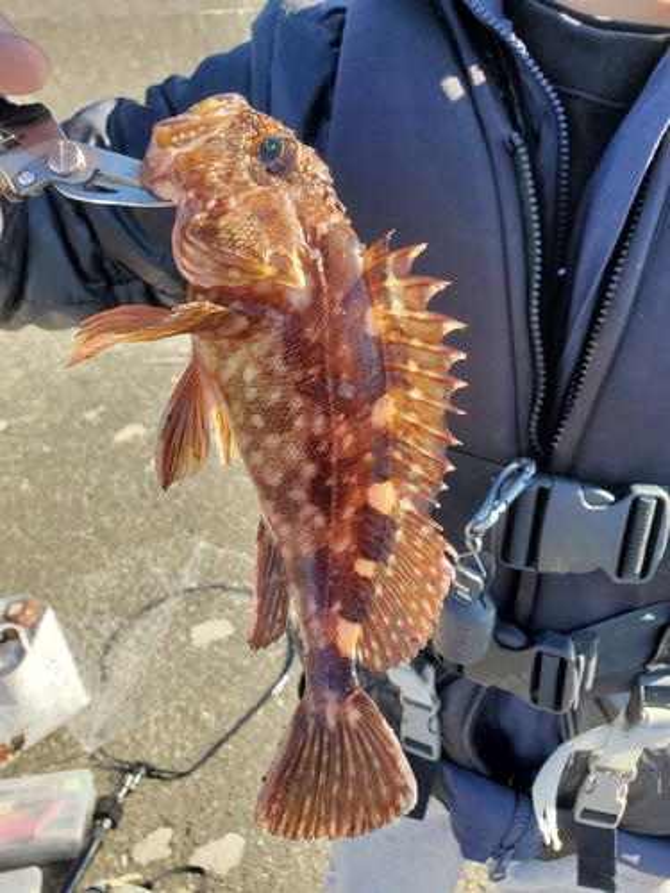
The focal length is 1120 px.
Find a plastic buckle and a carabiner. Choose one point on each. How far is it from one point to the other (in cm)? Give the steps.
Plastic buckle: at (531, 668), depth ~ 58.4 cm
Carabiner: at (499, 500), depth ~ 53.2 cm
Offset in the image plane ~ 9.3 cm
Depth offset = 58.4 - 53.2 = 5.2 cm
Straight-line distance = sqrt(offset in the image plane**2 + depth offset**2) = sqrt(9.3**2 + 5.2**2) = 10.7 cm
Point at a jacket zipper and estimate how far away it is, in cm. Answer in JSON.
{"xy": [533, 279], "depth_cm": 53.4}
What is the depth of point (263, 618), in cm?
48.6
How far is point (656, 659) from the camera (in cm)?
59.2
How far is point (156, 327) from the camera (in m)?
0.425
